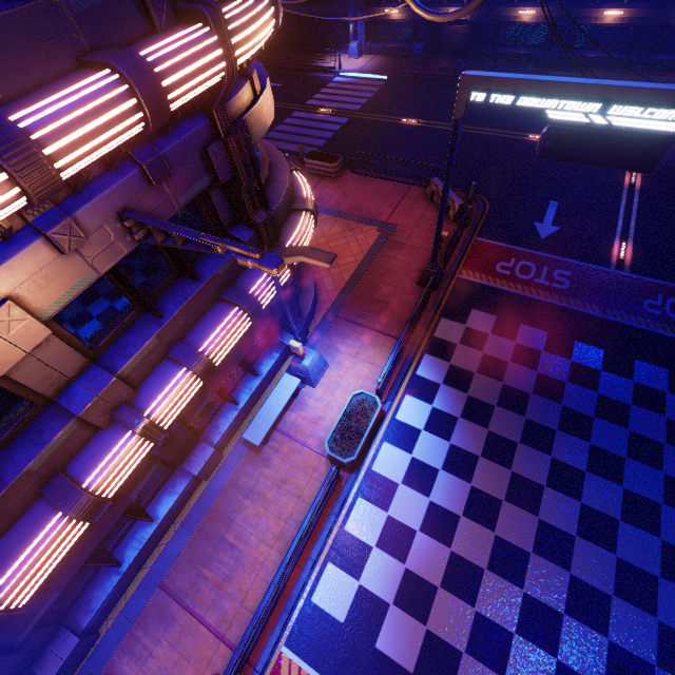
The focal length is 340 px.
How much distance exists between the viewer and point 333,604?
28.3 feet

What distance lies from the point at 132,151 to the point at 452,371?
10707 mm

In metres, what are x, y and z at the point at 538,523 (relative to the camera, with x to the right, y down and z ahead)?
(5.44, 5.04, 9.14)

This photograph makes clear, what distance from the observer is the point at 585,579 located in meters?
8.38

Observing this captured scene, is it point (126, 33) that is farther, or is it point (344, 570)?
point (344, 570)

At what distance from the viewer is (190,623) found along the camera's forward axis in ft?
28.1

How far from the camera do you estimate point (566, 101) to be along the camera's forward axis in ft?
25.2

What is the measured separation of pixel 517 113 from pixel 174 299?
2477 cm

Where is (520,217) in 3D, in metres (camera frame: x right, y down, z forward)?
(8.72, -5.70, 16.08)

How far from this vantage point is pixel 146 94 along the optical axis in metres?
4.45

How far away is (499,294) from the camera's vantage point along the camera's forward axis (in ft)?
44.7

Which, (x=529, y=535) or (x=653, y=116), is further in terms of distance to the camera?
(x=529, y=535)

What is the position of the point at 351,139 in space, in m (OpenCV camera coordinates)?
(0.93, -12.89, 22.00)

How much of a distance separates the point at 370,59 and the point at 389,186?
19082 millimetres

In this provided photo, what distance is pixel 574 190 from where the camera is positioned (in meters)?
16.8

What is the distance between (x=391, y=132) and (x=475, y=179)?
7318mm

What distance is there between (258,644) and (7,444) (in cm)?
717

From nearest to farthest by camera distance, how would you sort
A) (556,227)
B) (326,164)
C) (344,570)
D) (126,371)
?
(126,371) < (344,570) < (556,227) < (326,164)

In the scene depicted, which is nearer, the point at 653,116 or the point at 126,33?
the point at 126,33

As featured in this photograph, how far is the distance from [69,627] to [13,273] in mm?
8888

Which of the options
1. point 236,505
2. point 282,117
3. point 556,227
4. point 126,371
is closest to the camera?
point 126,371

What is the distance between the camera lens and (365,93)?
84.6 feet

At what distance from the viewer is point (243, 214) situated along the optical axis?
27.0 ft
